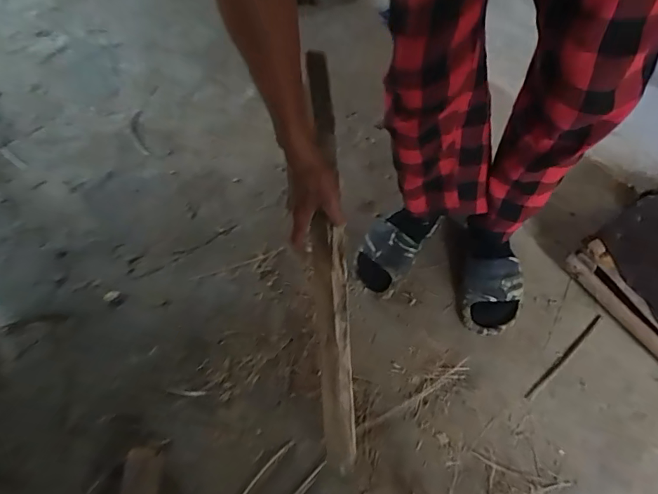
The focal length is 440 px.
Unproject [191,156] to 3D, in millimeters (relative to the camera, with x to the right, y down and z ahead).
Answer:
(-363, -239, 1169)

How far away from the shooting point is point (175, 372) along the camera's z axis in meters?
0.913

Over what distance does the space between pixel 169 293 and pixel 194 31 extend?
1.106 metres

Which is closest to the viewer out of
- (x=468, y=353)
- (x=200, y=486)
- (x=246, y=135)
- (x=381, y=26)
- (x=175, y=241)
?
(x=200, y=486)

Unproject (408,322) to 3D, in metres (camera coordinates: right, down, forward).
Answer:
(0.169, 0.160, 0.940)

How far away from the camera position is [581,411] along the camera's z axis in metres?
0.849

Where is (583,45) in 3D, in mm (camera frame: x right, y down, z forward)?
(302, -239, 524)

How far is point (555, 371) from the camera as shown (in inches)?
34.53

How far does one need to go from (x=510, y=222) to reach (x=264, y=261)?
53.1 cm

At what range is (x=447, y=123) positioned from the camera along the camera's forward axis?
725 mm

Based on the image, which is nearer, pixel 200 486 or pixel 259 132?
pixel 200 486

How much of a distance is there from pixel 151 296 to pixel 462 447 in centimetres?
72.0

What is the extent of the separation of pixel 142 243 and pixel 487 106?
821 millimetres

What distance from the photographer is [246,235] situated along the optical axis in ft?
3.448

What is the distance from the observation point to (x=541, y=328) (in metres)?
0.920

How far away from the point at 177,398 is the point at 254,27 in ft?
2.354

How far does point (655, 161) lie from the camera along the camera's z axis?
104.2cm

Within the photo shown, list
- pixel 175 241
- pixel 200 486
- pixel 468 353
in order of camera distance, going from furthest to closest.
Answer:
pixel 175 241 → pixel 468 353 → pixel 200 486

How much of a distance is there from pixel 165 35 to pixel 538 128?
1.396 meters

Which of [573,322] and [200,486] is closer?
[200,486]

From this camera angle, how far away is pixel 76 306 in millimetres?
983

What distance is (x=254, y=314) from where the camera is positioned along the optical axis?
956 millimetres

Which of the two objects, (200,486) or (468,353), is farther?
(468,353)
